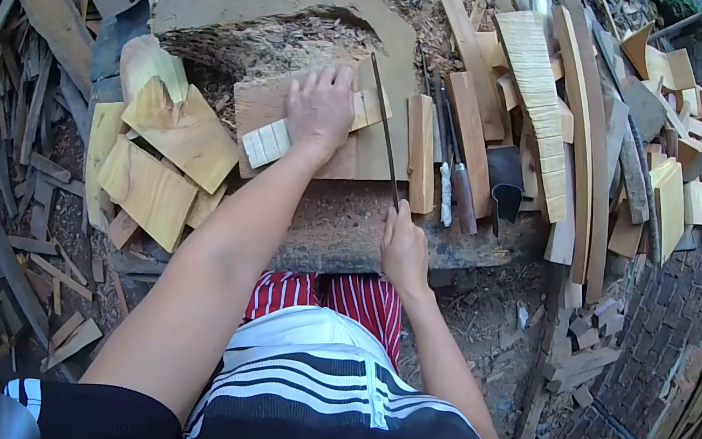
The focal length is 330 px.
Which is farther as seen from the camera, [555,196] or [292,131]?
[555,196]

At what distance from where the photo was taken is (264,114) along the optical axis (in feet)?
1.478

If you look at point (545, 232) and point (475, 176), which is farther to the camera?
point (545, 232)

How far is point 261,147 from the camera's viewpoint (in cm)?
43.6

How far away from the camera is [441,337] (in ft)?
1.296

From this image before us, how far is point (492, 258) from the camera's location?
70.3cm

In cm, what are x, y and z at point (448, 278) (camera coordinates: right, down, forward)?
(42.2, 25.4, 137.7)

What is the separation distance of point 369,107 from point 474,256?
1.376 ft

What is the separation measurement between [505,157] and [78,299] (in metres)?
1.692

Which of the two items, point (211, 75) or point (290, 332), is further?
point (211, 75)

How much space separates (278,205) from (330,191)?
0.335 m

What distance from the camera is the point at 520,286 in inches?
55.57

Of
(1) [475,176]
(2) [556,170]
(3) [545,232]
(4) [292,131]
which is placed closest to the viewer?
(4) [292,131]

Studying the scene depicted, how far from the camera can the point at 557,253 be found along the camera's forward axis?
1.950 ft

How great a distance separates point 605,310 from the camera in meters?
1.484

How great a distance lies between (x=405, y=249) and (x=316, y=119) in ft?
0.676

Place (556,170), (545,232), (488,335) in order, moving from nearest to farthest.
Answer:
1. (556,170)
2. (545,232)
3. (488,335)

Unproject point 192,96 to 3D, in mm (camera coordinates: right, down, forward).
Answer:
(-279, -221, 512)

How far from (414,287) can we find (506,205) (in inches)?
12.90

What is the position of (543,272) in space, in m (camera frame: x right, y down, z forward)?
(0.942, 0.248, 1.409)

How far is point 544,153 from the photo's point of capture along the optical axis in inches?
20.70

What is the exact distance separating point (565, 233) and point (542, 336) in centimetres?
116.7

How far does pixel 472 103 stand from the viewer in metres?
0.578
